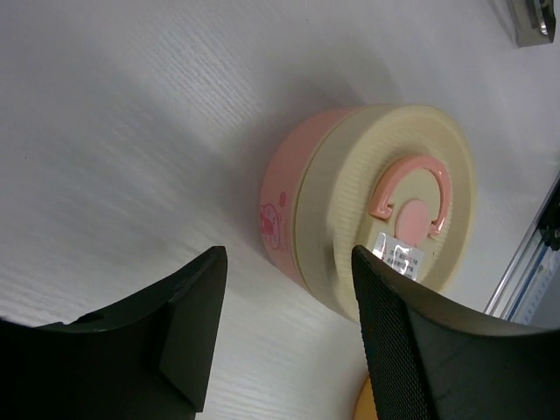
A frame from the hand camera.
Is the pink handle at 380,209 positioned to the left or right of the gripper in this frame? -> right
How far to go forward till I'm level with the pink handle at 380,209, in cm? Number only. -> 2.1
